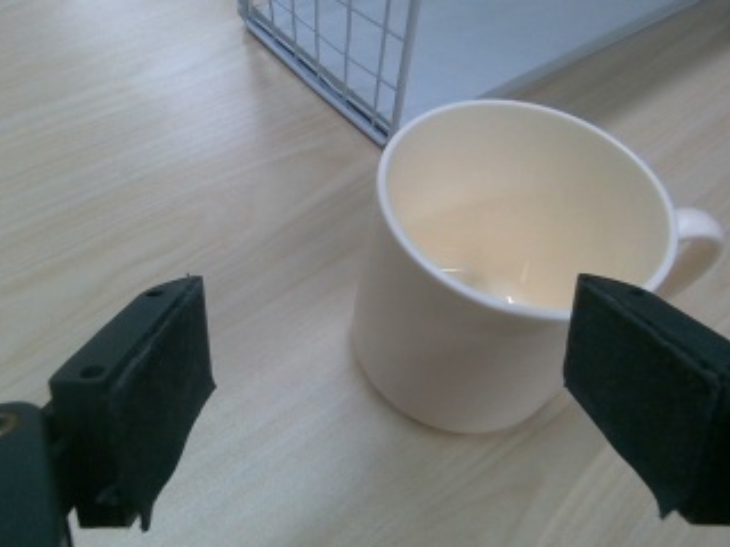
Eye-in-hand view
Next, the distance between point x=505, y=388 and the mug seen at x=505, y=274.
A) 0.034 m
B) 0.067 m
B
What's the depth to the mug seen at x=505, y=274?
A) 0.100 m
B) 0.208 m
B
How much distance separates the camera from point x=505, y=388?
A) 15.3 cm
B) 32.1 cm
A
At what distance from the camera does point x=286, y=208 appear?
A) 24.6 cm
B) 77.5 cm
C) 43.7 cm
A
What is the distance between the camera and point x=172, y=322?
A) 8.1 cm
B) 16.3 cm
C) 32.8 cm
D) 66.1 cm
A
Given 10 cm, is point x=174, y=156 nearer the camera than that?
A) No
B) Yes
A
